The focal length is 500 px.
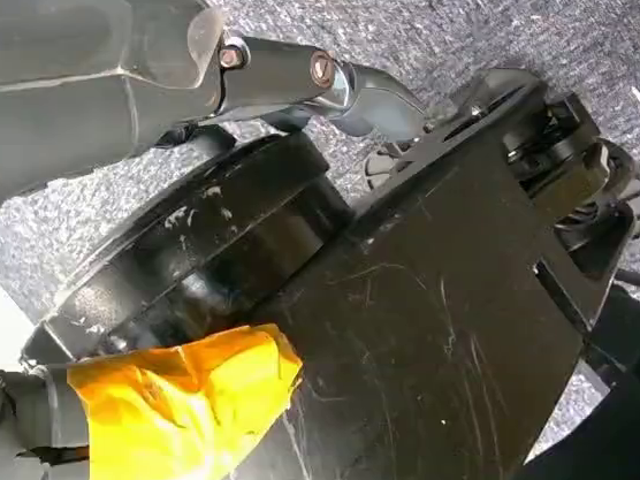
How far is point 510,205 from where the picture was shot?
7.10 inches

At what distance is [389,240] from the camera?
0.148 meters

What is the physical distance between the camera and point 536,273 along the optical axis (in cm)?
18.0

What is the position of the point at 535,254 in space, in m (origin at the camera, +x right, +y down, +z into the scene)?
(0.077, 0.005, 0.180)

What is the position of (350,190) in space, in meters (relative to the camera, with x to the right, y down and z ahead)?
(0.040, -0.067, 0.674)

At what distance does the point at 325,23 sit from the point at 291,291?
534mm

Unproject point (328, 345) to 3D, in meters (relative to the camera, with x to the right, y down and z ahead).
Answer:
(0.002, 0.028, 0.132)

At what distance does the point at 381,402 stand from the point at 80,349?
0.283 ft

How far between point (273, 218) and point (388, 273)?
0.122ft

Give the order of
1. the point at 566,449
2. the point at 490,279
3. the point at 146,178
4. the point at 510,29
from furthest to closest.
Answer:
the point at 146,178, the point at 510,29, the point at 566,449, the point at 490,279

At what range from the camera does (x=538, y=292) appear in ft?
0.571

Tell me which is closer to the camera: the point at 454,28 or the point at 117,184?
the point at 454,28

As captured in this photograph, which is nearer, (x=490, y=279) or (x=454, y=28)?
(x=490, y=279)

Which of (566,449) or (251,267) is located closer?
(251,267)

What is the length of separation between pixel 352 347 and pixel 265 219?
4.2cm

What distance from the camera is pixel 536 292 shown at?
0.174 m

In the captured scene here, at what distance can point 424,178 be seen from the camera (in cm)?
16.4

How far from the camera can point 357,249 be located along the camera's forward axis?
14.3 centimetres

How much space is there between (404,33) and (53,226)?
29.82 inches

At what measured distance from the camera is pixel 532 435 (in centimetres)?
15.6

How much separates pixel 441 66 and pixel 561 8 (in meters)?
0.125

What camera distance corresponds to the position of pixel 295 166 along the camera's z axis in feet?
0.480

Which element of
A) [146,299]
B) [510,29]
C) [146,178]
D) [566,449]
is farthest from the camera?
[146,178]
